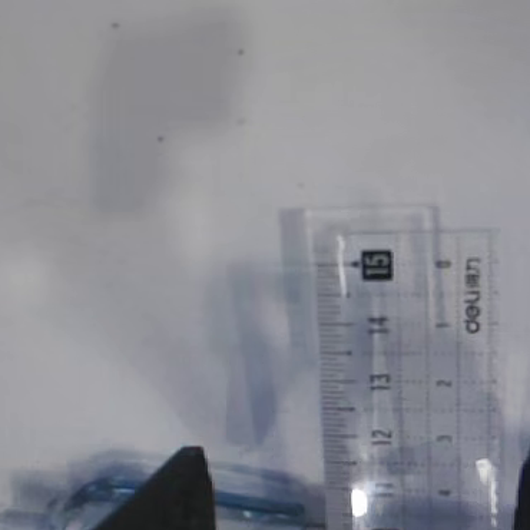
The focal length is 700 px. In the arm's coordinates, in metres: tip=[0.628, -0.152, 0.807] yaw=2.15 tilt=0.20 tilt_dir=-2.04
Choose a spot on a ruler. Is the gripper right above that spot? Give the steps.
Ruler: pixel (407, 300)
Going straight down, the gripper lands at: (361, 454)
Gap right in the image ≈ 0.008 m
Gap up in the image ≈ 0.028 m
Image right, in the arm's axes = (cos(yaw), sin(yaw)) = (cos(2.15), sin(2.15)) = (-0.547, 0.837)
Image up, in the arm's axes = (-sin(yaw), cos(yaw)) = (-0.837, -0.547)
Move = gap right · image right + gap up · image up = 0.008 · (-0.547, 0.837) + 0.028 · (-0.837, -0.547) = (-0.028, -0.009) m
Goal = tip + move = (0.628, -0.152) + (-0.028, -0.009) = (0.600, -0.161) m
Distance to move = √((-0.028)² + (-0.009)²) = 0.029 m
Lined up (within 0.02 m)? 0.029 ≥ 0.02, so no
